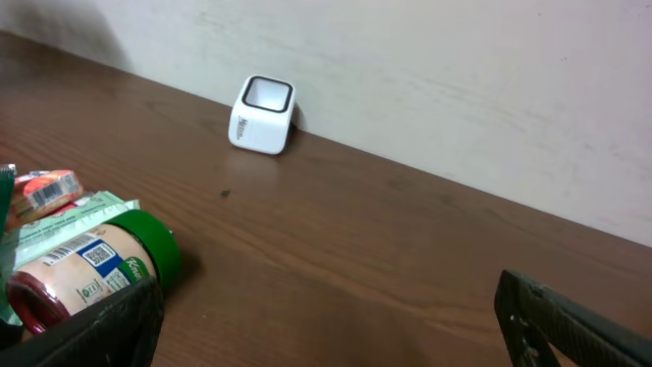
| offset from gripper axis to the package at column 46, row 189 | 249 mm left, then 56 mm down |
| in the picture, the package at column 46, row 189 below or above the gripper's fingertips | above |
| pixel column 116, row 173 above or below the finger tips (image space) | above |
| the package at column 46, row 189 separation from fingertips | 318 mm |
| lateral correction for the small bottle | left |
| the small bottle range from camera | 223 mm |
